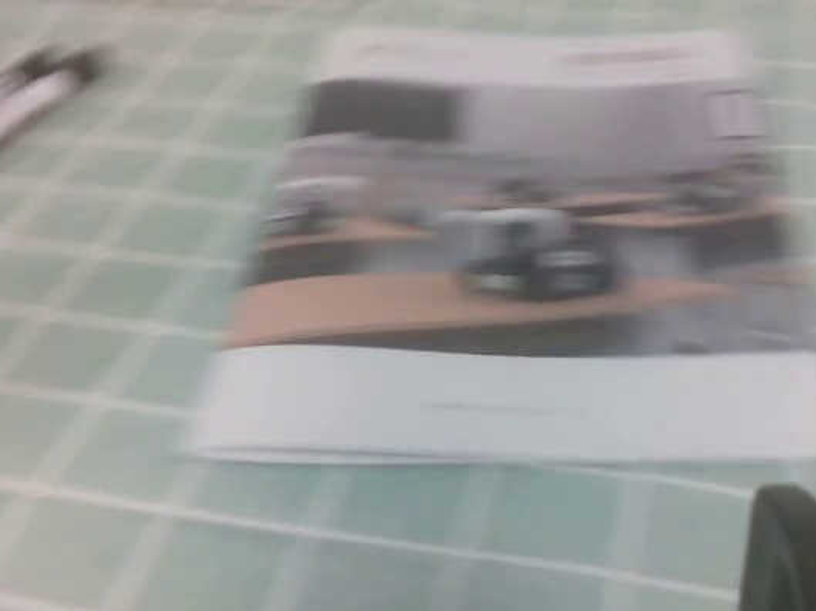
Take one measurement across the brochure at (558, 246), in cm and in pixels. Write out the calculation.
Actual size ≈ 21.5 cm
Opposite edges: (259, 246), (799, 246)
Size in the image = 799 − 259 = 540 px
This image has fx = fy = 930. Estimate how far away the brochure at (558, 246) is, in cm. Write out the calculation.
Distance from the camera = focal length × actual size / size in the image = 930 × 21.5 / 540 = 37.0 cm
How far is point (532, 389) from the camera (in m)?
0.32
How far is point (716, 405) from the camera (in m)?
0.31
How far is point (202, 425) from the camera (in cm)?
32.0
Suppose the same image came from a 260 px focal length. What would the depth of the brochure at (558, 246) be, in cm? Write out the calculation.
Distance from the camera = focal length × actual size / size in the image = 260 × 21.5 / 540 = 10.4 cm
